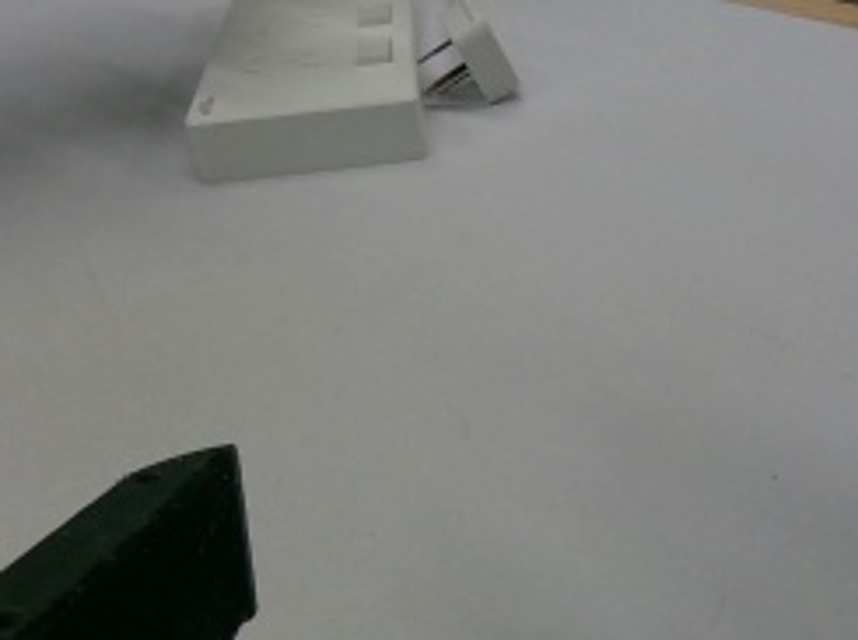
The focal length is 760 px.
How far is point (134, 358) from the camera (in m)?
0.221
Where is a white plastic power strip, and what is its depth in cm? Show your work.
Position in the image: (306, 106)
Opposite edges: (197, 94), (416, 70)
Size in the image = √((416 - 197)² + (94 - 70)²) = 220 px
Actual size ≈ 8.4 cm
Depth = focal length · actual size / size in the image = 760 · 8.4 / 220 = 29.0 cm
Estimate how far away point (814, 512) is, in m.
0.173
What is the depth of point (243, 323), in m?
0.230
